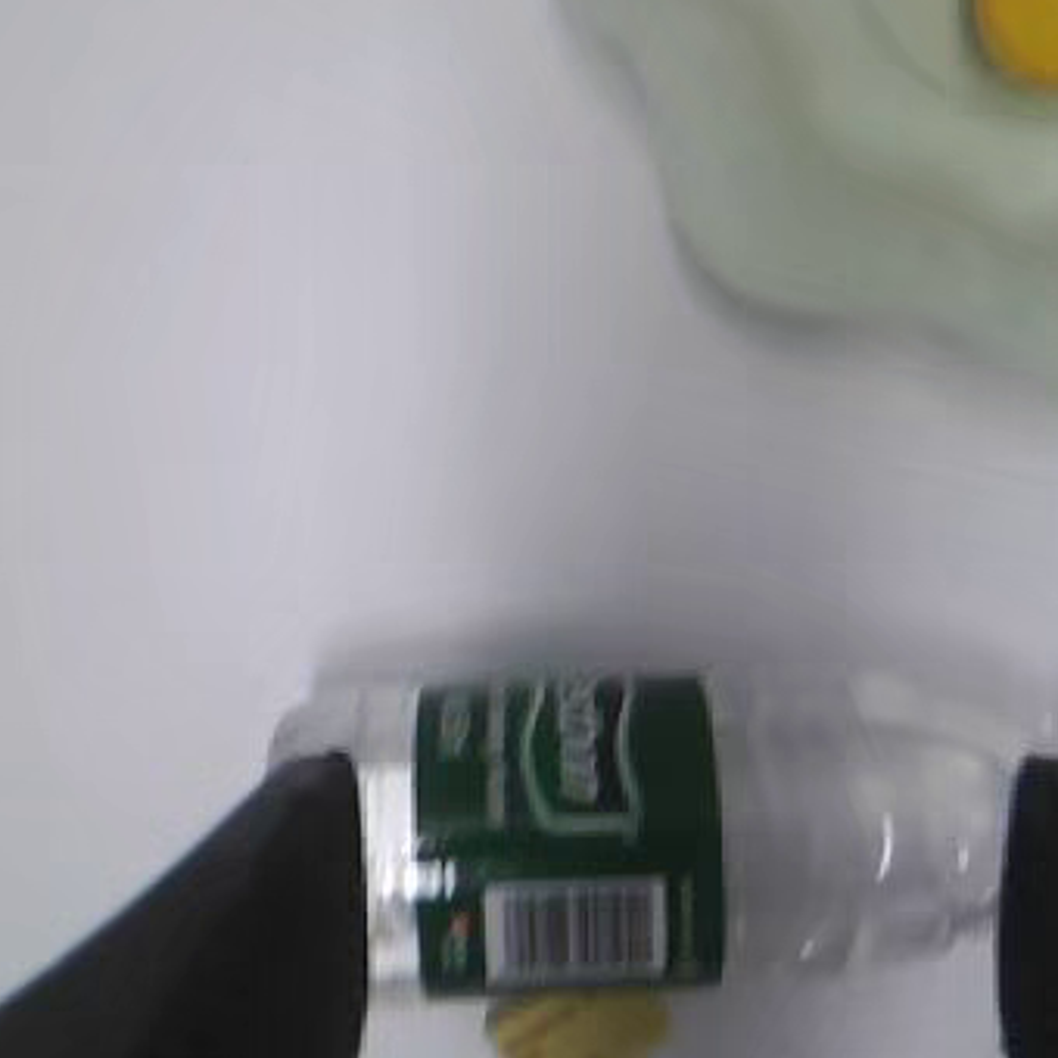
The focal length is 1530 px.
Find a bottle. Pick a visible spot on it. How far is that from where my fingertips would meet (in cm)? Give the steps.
Where the fingertips would meet: pixel (682, 909), depth ≈ 12.0 cm
Bottle: pixel (726, 823), depth ≈ 27.2 cm
Forward = object depth - fingertip depth = 27.2 - 12.0 = 15.2 cm
Right of the fingertips ≈ 1.1 cm
Down from the fingertips ≈ 3.0 cm
Total distance = sqrt(forward^2 + right^2 + down^2) = sqrt(15.2^2 + 1.1^2 + 3.0^2) = 15.5 cm
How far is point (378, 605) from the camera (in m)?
0.32
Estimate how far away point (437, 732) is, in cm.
27.8
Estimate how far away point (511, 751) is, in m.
0.28
